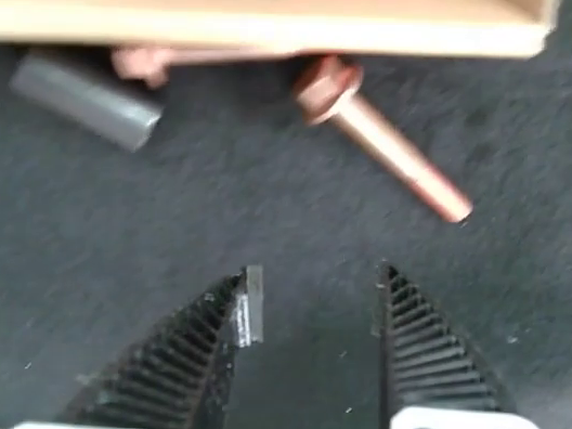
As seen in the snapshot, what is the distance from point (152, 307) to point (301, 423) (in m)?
0.09

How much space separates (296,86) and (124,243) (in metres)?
0.09

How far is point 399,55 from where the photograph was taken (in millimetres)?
156

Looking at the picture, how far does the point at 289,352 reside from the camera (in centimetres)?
20.2

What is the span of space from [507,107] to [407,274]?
70mm

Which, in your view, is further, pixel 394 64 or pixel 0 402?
pixel 0 402

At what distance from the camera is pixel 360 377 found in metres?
0.21

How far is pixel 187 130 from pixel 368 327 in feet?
0.34

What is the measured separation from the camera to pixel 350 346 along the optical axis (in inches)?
7.87

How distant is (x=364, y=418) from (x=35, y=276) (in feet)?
0.48

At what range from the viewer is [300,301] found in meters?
0.19

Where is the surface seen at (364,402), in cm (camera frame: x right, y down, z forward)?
(3.4, 8.2, 21.1)

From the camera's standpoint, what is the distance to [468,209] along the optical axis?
0.17 meters

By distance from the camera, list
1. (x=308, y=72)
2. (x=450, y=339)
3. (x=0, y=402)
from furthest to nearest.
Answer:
(x=0, y=402)
(x=308, y=72)
(x=450, y=339)

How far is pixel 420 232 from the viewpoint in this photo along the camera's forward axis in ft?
0.58

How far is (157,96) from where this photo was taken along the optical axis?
165 millimetres

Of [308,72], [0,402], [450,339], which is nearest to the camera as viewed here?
[450,339]

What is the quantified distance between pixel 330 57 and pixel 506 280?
4.20 inches

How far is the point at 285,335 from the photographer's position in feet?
0.65

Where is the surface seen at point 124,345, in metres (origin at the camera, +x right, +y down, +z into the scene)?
(-0.066, 0.053, 0.204)

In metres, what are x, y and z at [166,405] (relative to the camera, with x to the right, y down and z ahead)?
(-0.021, 0.034, 0.089)

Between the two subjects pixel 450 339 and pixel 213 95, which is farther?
pixel 213 95

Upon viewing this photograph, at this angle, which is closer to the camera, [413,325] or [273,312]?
[413,325]
